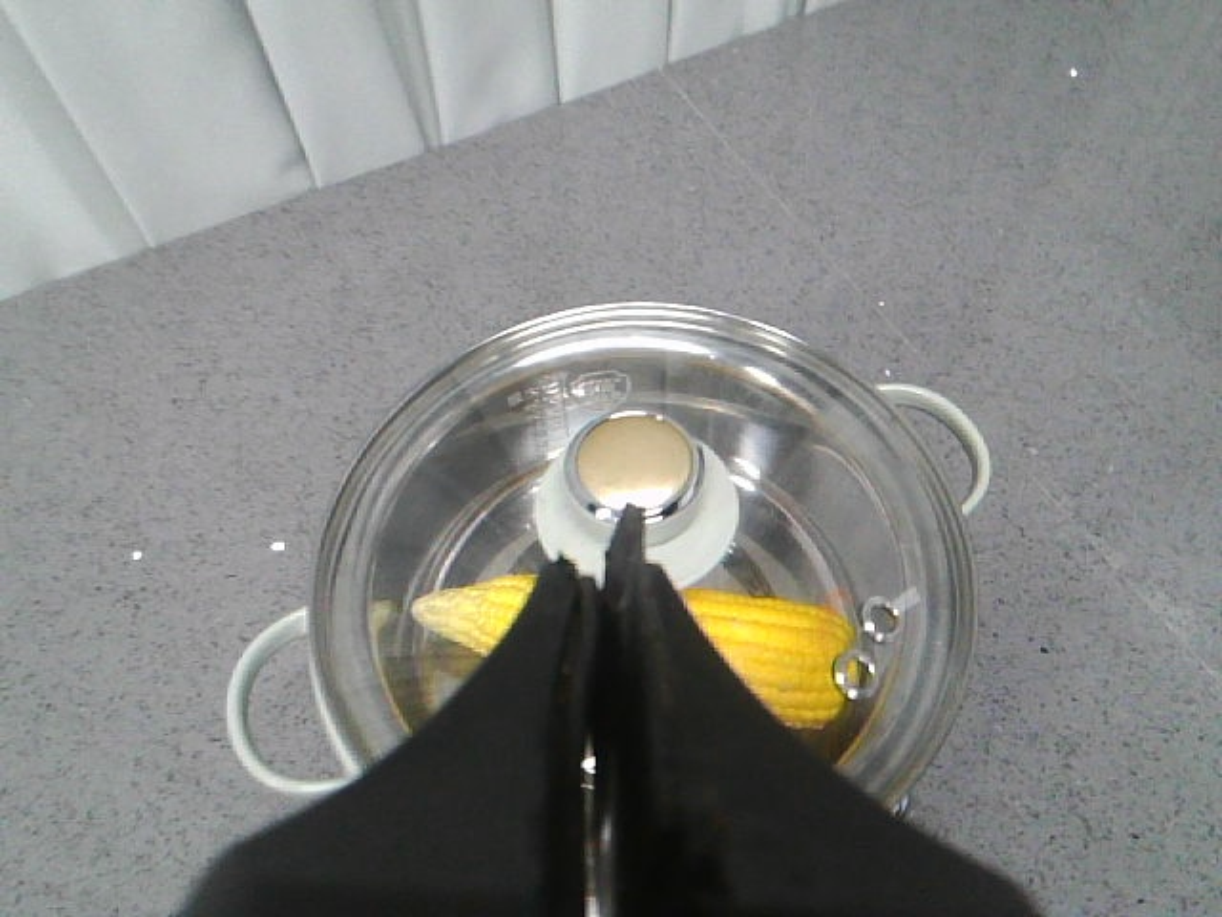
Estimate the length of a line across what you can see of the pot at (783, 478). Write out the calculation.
Actual size ~ 23.9 cm
Edge pixels: (320, 545), (971, 558)
Size in the image = sqrt((971 - 320)**2 + (558 - 545)**2) = 651 px
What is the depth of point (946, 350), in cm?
56.9
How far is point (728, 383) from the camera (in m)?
0.409
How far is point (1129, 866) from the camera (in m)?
0.405
